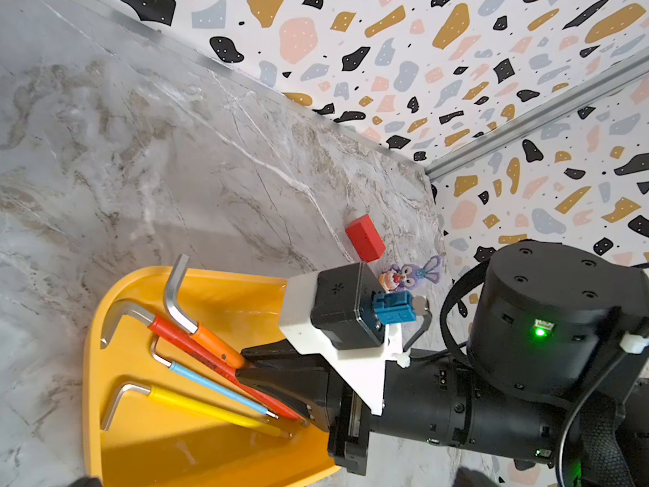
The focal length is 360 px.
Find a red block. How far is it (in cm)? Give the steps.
Pixel: (363, 234)
Edge pixels: (356, 221), (377, 259)
Span in the image = √((377 − 356)² + (259 − 221)²) = 43 px
Real span ≈ 6.0 cm
Distance = focal length × real span / span in the image = 360 × 6.0 / 43 = 50.2 cm
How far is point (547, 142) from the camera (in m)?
0.678
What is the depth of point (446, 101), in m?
0.613
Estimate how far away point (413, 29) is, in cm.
46.5
